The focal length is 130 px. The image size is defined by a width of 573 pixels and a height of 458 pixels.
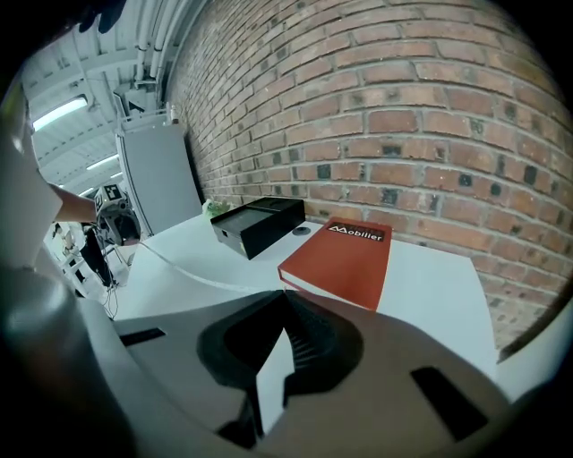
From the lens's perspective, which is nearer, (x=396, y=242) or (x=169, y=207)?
(x=396, y=242)

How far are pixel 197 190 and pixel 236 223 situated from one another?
129.0 centimetres

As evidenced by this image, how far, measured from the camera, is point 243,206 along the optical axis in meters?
0.50

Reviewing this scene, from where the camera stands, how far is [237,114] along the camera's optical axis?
0.47m

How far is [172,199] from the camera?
924 mm

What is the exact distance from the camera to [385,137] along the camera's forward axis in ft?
0.74

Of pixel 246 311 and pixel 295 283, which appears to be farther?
pixel 295 283

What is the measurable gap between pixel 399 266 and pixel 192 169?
5.556ft

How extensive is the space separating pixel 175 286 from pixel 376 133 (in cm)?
59.9

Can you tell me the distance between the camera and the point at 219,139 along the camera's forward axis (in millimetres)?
634

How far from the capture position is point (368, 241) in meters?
0.27

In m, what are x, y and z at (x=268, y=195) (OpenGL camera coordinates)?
(-0.078, 0.135, -0.571)

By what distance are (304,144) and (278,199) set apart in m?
0.22

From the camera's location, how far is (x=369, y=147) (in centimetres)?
26.0

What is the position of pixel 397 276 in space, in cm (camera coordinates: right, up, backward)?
(21.2, -9.7, -20.7)

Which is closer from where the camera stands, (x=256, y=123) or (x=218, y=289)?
(x=218, y=289)

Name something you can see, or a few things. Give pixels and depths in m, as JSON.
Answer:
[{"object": "tape", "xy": [183, 267], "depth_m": 0.325}]

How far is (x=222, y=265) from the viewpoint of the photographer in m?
0.32
